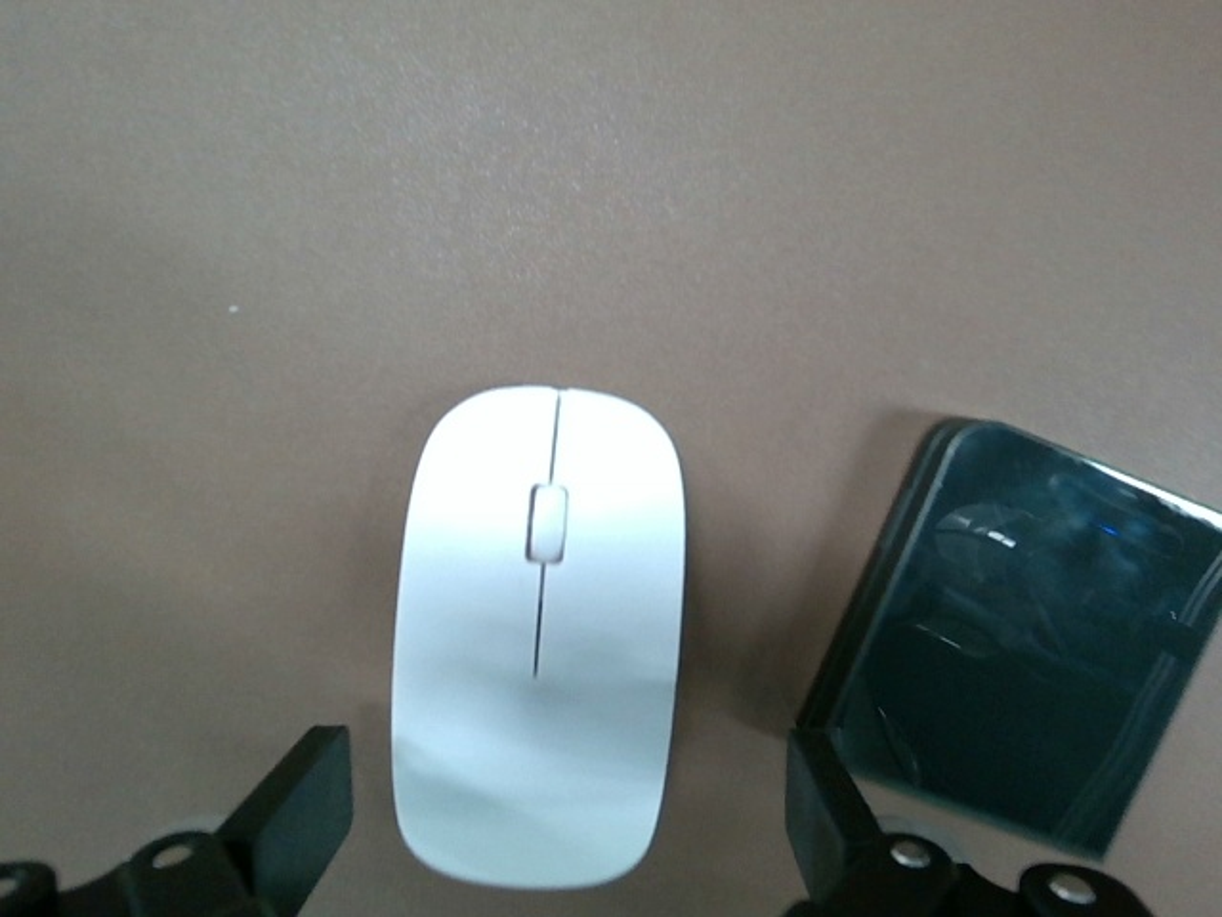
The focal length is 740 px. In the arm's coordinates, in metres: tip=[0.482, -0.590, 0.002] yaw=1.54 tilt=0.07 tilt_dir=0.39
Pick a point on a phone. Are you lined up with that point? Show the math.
Phone: at (1022, 658)
Going straight down, the gripper lands at: (570, 744)
Offset right in the image ≈ 0.102 m
Offset up in the image ≈ 0.017 m
Image right, in the arm's axes = (cos(yaw), sin(yaw)) = (cos(1.54), sin(1.54)) = (0.031, 1.000)
Image up, in the arm's axes = (-sin(yaw), cos(yaw)) = (-1.000, 0.031)
Move = offset right × image right + offset up × image up = 0.102 × (0.031, 1.000) + 0.017 × (-1.000, 0.031) = (-0.014, 0.103) m
Target = tip + move = (0.482, -0.590) + (-0.014, 0.103) = (0.468, -0.487) m
Distance to move = √((-0.014)² + 0.103²) = 0.104 m
Lined up (within 0.02 m)? 0.104 ≥ 0.02, so no
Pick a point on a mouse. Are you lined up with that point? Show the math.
Mouse: at (539, 631)
Going straight down, the gripper lands at: (570, 744)
Offset right in the image ≈ -0.006 m
Offset up in the image ≈ 0.027 m
Image right, in the arm's axes = (cos(yaw), sin(yaw)) = (cos(1.54), sin(1.54)) = (0.031, 1.000)
Image up, in the arm's axes = (-sin(yaw), cos(yaw)) = (-1.000, 0.031)
Move = offset right × image right + offset up × image up = -0.006 × (0.031, 1.000) + 0.027 × (-1.000, 0.031) = (-0.027, -0.005) m
Target = tip + move = (0.482, -0.590) + (-0.027, -0.005) = (0.455, -0.595) m
Distance to move = √((-0.027)² + (-0.005)²) = 0.027 m
Lined up (within 0.02 m)? 0.027 ≥ 0.02, so no
